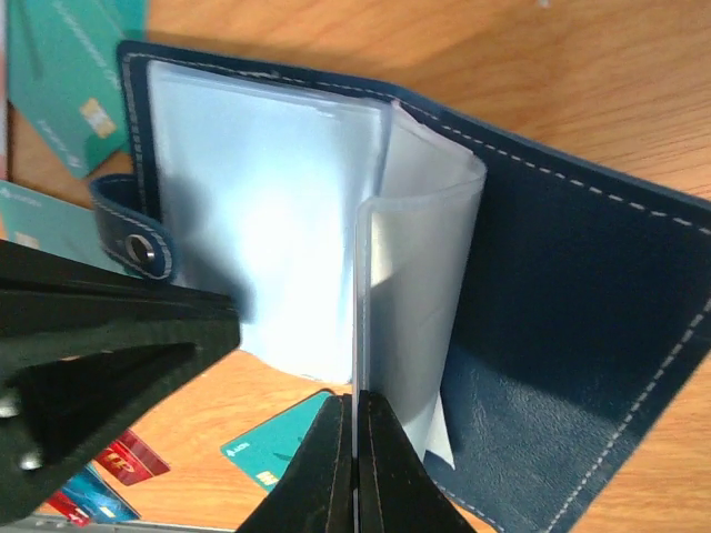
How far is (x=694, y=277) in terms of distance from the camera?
0.087 metres

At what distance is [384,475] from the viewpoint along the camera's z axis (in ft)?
0.201

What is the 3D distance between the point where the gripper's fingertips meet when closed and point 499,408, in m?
0.055

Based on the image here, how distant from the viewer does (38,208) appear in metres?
0.165

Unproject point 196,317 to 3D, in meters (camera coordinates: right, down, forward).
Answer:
(-0.048, 0.016, 0.133)

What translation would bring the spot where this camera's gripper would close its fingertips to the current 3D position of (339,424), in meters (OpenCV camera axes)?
(-0.003, -0.005, -0.016)

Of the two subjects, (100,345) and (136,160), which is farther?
(136,160)

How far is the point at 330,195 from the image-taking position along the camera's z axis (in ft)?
0.386

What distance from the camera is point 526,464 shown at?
131 mm

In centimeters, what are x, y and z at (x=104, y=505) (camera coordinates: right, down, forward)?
(-16.6, 16.3, 29.0)

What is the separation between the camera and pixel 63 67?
0.132 m

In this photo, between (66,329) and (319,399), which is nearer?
(66,329)

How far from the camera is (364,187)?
11.4 centimetres

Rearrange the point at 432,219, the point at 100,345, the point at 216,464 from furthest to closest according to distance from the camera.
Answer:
the point at 216,464 → the point at 100,345 → the point at 432,219

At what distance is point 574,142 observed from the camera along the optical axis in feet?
0.336

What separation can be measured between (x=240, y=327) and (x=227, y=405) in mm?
67

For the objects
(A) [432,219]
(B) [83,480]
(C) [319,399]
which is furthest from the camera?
(B) [83,480]

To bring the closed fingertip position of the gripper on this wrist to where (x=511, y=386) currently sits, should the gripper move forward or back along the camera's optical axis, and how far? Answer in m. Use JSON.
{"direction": "forward", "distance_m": 0.028}

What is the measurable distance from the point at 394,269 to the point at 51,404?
0.115m

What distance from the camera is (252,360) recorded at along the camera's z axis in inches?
6.87

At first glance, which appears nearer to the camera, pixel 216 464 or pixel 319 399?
pixel 319 399

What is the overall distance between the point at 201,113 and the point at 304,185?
0.035 metres

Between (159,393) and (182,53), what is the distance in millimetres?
101

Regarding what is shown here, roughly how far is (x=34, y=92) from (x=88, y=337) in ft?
0.289

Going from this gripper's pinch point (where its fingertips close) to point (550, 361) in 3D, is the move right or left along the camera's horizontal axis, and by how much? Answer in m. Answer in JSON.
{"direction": "right", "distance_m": 0.051}

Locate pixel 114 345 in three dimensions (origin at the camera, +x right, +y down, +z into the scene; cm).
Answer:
(-6.3, 2.2, 11.5)

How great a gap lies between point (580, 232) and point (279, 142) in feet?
0.249
